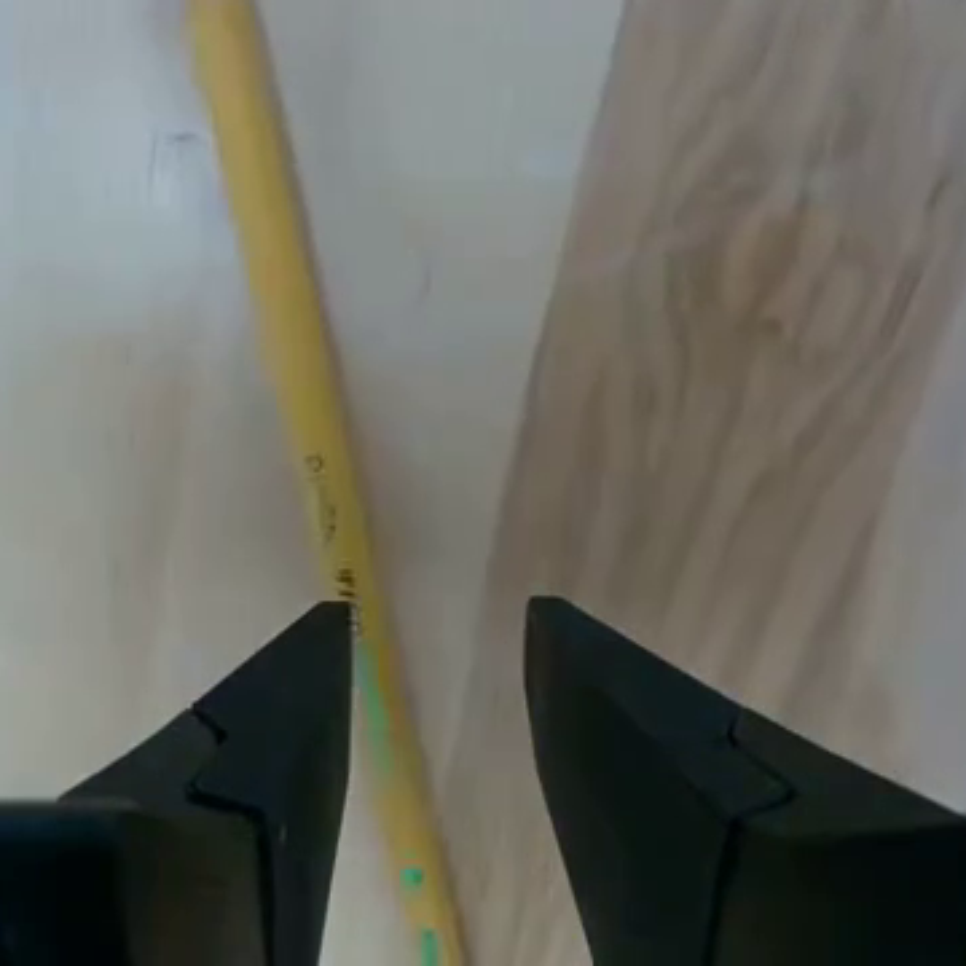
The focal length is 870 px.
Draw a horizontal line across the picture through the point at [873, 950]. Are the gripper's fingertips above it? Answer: yes
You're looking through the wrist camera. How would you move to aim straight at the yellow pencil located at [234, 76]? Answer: 2.6 cm left, then 6.7 cm up
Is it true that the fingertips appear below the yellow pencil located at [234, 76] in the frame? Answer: yes
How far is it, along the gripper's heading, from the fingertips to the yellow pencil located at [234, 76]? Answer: 1.9 cm
